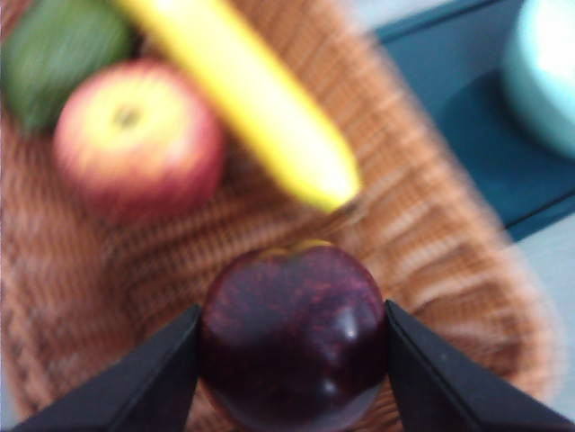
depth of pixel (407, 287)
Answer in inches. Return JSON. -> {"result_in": 8.3}
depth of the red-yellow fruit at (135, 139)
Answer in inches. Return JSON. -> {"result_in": 6.4}
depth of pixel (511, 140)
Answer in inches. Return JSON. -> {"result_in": 10.3}
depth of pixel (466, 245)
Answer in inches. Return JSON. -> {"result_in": 7.0}
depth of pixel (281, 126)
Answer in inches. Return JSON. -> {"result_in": 7.8}
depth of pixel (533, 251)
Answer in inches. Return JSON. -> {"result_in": 9.6}
